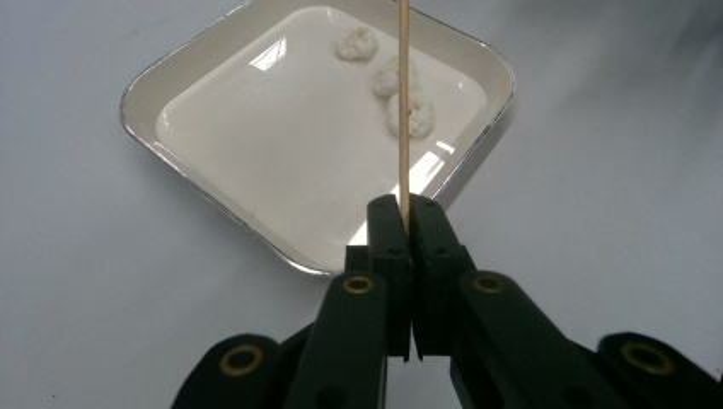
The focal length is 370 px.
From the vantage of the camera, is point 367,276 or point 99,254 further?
point 99,254

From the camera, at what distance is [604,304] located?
0.488 feet

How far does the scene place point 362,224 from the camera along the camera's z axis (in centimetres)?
16.2

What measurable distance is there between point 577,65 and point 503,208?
4.42 inches

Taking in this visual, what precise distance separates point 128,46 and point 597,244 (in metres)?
0.269

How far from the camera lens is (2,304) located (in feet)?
0.475

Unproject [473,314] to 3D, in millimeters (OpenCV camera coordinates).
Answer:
(19, 19, 64)

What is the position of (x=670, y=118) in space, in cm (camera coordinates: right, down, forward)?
(16.5, -4.6, 19.6)

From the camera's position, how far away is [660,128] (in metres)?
0.192

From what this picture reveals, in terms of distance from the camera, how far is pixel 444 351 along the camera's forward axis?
0.251 ft

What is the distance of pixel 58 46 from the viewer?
0.214 meters

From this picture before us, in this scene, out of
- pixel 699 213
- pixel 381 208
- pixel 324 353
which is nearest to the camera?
pixel 324 353

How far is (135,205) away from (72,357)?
0.210 feet

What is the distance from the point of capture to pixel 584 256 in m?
0.158

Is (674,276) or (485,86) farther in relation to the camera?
(485,86)

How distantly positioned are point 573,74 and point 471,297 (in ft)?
0.652

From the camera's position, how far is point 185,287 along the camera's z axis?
0.490 feet
